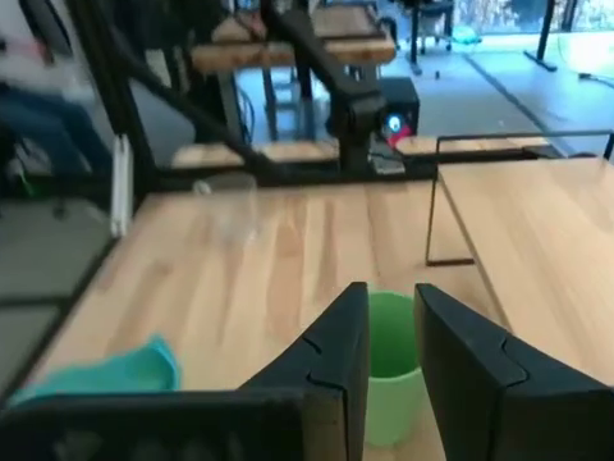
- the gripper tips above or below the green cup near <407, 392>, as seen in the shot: above
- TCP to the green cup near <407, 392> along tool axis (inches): 5.7
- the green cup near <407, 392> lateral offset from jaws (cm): 2.2 right
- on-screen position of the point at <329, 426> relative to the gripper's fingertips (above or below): below
